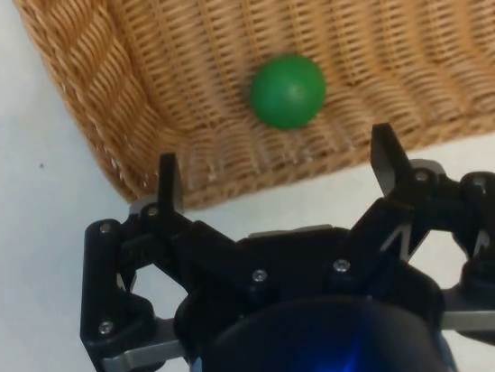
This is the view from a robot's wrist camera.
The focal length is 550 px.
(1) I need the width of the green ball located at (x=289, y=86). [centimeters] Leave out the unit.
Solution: 4.3
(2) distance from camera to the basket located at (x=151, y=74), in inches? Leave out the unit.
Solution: 13.6
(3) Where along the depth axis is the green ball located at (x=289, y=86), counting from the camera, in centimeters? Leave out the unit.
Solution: 30.8
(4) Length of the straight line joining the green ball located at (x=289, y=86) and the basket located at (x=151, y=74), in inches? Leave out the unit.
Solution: 3.6
